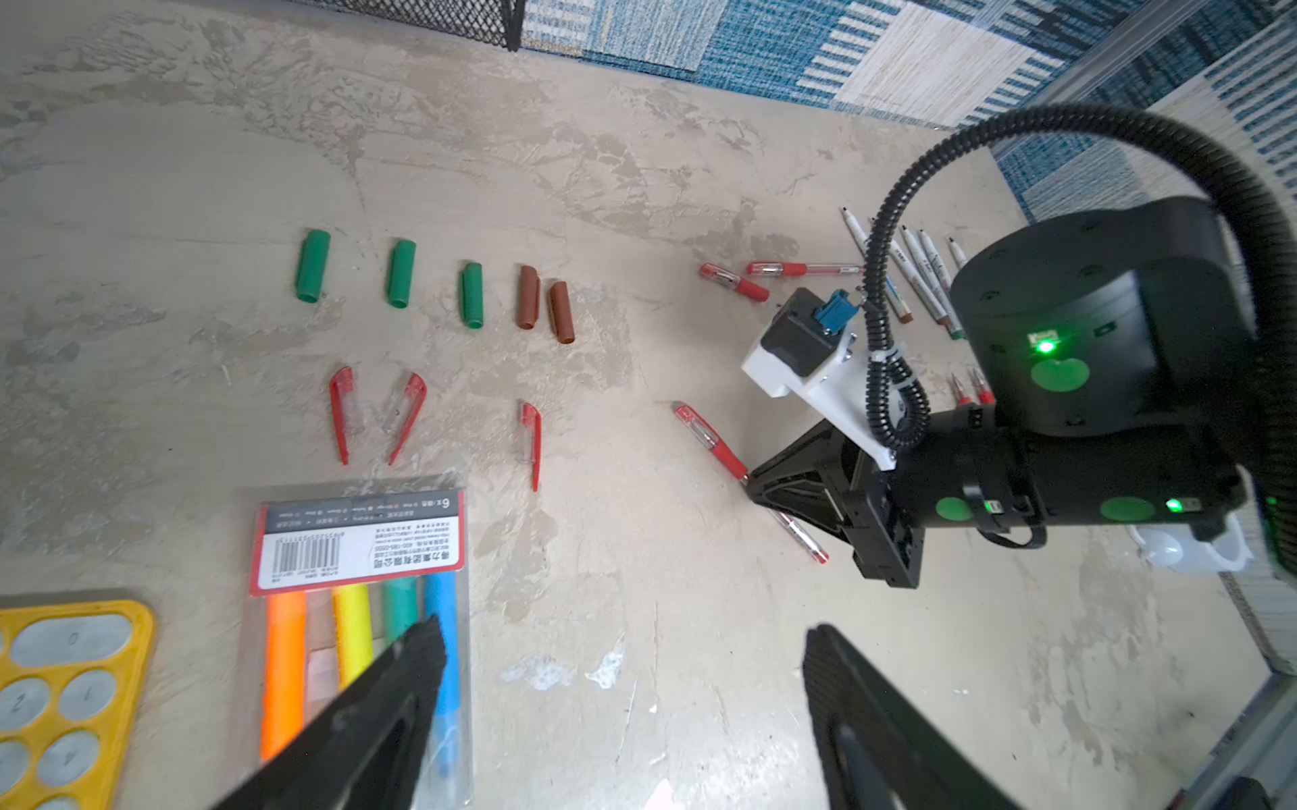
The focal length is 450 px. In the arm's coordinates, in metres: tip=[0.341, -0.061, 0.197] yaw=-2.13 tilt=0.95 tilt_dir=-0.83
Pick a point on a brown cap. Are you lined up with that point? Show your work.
Brown cap: pixel (529, 282)
Going straight down, the gripper lands at: (516, 629)
Gap right in the image ~ -0.012 m, ignoring height (the point only appears right of the landing spot because of the viewpoint)
Gap up in the image ~ 0.204 m
Image right, in the arm's axes = (cos(yaw), sin(yaw)) = (cos(-2.13), sin(-2.13)) = (-0.531, -0.848)
Image up, in the arm's axes = (-sin(yaw), cos(yaw)) = (0.848, -0.531)
Move = gap right * image right + gap up * image up = -0.012 * (-0.531, -0.848) + 0.204 * (0.848, -0.531) = (0.179, -0.098) m
Target = tip + move = (0.341, -0.061) + (0.179, -0.098) = (0.520, -0.159) m
Distance to move = sqrt(0.179**2 + (-0.098)**2) = 0.204 m
Lined up (within 0.02 m)? 0.204 >= 0.02, so no
